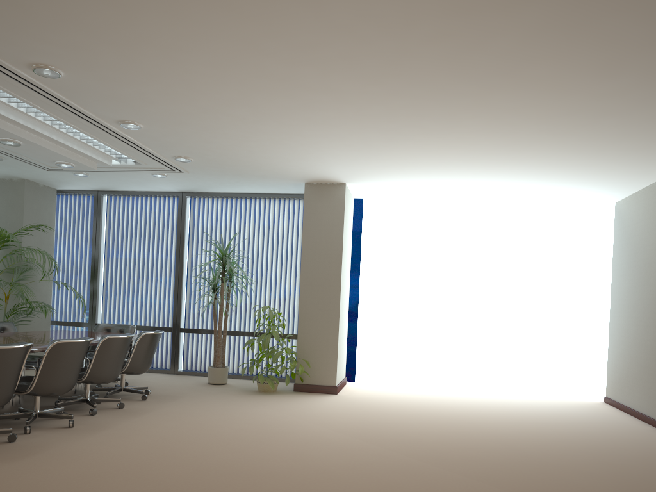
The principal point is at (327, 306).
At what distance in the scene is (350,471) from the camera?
439 cm

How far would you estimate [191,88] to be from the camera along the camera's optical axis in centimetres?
471

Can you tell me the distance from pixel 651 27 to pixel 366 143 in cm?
311

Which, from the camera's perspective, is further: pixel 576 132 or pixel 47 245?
pixel 47 245

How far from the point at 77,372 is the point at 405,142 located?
4054mm

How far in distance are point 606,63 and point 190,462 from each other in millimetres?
4213

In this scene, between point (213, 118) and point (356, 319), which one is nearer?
point (213, 118)

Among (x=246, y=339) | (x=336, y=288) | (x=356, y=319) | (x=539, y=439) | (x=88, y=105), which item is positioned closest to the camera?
(x=88, y=105)

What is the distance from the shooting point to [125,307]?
31.7ft

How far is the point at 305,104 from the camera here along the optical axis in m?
4.98

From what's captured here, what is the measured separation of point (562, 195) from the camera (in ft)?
26.9

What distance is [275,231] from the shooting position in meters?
9.26

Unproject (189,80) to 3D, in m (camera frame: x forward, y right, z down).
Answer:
(4.55, -1.12, -1.82)

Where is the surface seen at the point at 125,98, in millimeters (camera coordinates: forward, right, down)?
(5052, -1807, -1852)

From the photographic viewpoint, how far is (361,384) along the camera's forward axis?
9.35 metres

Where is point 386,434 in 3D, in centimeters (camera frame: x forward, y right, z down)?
(573, 59, 130)

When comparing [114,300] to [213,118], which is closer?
[213,118]

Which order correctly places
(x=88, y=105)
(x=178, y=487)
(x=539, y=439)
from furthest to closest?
(x=539, y=439), (x=88, y=105), (x=178, y=487)

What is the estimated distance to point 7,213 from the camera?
894 cm

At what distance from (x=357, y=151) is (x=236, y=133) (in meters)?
1.38

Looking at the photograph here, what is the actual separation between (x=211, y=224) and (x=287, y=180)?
1995 millimetres

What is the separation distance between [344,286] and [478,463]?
4.25 metres

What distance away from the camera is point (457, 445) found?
5.42 meters
